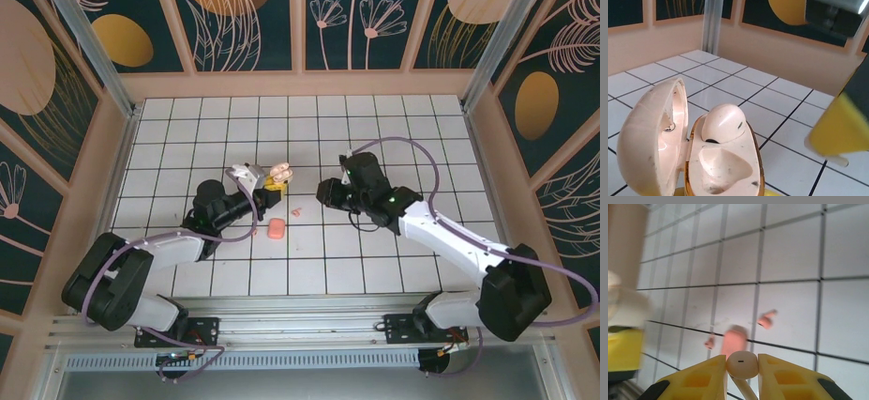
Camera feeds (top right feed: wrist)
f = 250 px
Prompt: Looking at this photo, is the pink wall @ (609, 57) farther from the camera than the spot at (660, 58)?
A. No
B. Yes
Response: A.

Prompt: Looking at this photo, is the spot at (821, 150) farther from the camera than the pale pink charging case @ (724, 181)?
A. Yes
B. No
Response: A.

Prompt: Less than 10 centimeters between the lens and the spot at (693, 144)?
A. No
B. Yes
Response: B.

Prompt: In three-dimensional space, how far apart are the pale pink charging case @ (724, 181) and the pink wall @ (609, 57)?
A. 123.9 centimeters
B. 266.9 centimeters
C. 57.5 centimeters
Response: C.

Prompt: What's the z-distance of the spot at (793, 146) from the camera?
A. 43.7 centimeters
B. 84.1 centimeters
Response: A.

